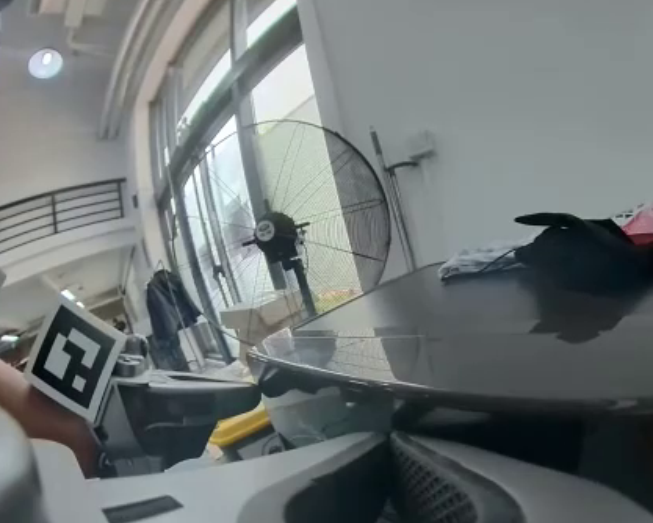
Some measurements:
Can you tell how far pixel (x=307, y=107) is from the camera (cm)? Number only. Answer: 156.6
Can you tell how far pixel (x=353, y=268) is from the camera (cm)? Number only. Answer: 102.4
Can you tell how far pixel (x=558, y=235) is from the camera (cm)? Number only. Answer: 14.5
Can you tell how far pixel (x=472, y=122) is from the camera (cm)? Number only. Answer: 65.4
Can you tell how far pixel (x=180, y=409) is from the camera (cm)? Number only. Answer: 15.8
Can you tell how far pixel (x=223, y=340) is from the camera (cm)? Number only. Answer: 321.7
